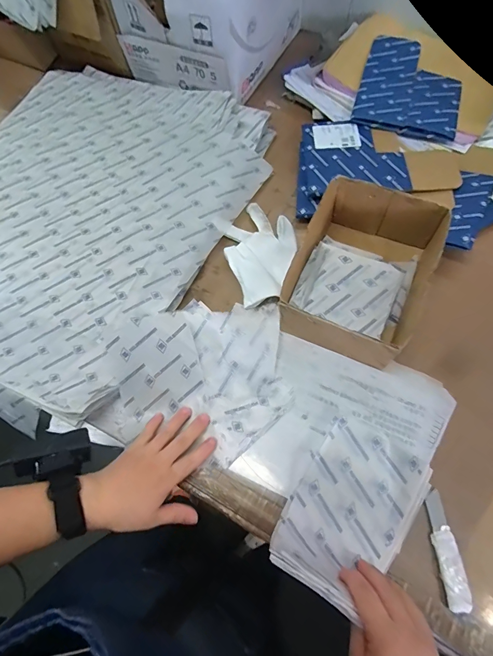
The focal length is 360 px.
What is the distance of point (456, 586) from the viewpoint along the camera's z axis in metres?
0.362

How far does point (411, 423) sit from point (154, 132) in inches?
24.77

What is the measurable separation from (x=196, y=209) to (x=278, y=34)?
410 millimetres

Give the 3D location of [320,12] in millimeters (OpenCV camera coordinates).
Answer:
(151, -646, 727)

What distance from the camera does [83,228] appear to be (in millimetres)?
565

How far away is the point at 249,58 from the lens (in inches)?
24.41

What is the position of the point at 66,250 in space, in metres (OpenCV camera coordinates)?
(-0.277, -0.120, 0.547)

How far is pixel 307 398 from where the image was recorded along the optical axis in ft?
1.512

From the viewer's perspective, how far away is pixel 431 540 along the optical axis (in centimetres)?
38.8

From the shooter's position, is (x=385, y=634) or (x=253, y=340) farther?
(x=253, y=340)

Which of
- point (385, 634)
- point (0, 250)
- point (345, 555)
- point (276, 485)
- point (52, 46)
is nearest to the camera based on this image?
point (385, 634)

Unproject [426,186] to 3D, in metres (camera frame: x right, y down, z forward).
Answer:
(0.271, -0.213, 0.535)

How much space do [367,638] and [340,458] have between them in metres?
0.163

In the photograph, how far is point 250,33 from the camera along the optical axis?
0.577 metres

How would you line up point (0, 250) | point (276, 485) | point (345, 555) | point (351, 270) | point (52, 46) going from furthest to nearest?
point (52, 46) > point (0, 250) > point (351, 270) > point (276, 485) > point (345, 555)

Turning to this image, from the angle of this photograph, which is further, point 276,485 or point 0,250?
point 0,250

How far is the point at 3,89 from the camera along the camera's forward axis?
2.681 ft

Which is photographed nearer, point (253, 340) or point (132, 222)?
point (253, 340)

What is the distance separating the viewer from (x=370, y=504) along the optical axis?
405mm

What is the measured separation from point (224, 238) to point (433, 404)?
0.373 metres

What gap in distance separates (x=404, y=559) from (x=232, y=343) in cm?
31.5

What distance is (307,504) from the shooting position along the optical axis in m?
0.403

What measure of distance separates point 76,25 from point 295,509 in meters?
0.903
